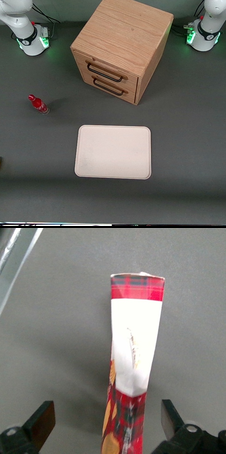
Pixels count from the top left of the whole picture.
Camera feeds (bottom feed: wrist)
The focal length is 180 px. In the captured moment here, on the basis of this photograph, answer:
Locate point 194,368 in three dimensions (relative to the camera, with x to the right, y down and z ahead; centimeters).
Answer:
(11.3, 3.8, 24.7)

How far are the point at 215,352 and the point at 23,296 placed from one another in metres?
0.27

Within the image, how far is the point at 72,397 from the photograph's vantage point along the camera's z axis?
0.871 ft

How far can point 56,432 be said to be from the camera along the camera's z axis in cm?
27.6

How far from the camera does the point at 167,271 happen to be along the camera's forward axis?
23.1 centimetres

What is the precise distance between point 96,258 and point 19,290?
111 millimetres

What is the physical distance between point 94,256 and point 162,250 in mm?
85

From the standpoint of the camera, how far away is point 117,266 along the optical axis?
0.767 ft

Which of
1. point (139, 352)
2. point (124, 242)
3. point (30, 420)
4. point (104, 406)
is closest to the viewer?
point (30, 420)

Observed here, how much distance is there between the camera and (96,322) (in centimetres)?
24.7

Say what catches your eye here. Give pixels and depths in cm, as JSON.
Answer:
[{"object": "red cookie box", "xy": [135, 350], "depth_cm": 14.2}]

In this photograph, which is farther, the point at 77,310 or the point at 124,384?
the point at 77,310

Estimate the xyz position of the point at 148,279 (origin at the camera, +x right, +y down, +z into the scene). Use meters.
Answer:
(0.027, -0.046, 0.135)

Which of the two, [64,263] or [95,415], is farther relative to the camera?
[95,415]

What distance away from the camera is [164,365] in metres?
0.25

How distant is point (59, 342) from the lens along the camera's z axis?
10.02 inches

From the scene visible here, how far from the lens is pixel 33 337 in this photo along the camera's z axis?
25.6cm

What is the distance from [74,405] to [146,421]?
4.25 inches
